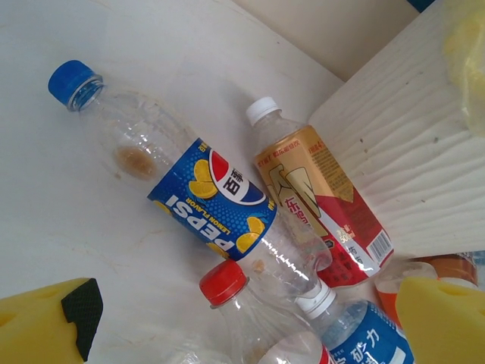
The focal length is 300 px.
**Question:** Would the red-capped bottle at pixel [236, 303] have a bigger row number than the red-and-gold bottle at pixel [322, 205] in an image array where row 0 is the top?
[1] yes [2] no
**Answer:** 1

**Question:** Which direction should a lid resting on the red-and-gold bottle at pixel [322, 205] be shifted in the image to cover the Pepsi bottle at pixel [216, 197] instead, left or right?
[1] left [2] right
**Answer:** 1

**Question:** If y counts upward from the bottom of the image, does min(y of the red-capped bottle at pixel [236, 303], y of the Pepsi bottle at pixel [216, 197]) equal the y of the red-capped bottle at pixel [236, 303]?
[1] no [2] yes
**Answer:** 2

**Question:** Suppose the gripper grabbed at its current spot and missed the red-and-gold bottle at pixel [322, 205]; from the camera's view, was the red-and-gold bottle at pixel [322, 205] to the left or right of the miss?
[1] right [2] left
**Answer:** 1

